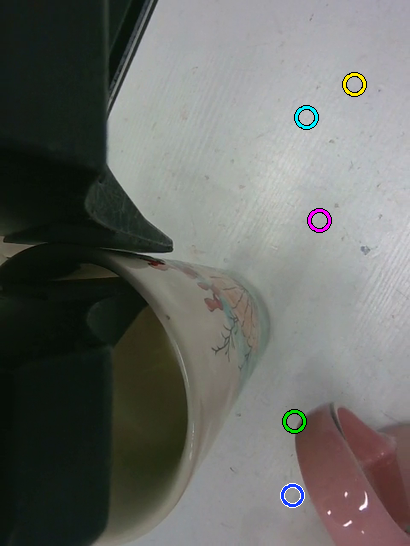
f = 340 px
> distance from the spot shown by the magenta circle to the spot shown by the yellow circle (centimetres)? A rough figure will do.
around 8 centimetres
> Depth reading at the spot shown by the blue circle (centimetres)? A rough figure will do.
around 21 centimetres
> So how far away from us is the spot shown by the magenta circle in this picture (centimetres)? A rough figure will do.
around 20 centimetres
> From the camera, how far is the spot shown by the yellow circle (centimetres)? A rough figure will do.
around 20 centimetres
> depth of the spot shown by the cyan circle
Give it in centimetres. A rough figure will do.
around 21 centimetres
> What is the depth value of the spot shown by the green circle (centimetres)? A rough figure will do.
around 21 centimetres
